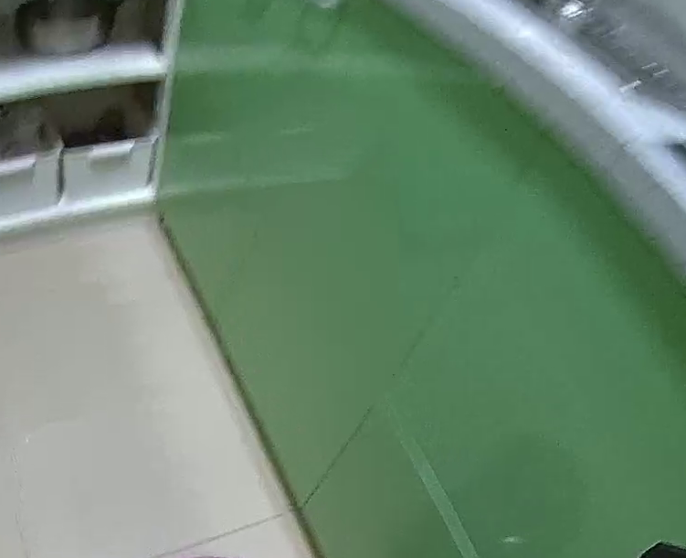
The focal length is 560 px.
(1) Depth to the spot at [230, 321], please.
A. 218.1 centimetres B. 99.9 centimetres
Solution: B
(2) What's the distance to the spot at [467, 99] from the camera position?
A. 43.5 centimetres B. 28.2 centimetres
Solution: A
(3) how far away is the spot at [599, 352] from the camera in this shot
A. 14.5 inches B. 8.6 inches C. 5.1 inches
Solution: A
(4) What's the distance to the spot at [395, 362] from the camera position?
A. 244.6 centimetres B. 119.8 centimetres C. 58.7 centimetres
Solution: C
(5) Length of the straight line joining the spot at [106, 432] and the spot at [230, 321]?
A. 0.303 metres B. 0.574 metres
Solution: A
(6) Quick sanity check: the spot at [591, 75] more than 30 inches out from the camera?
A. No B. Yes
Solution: A
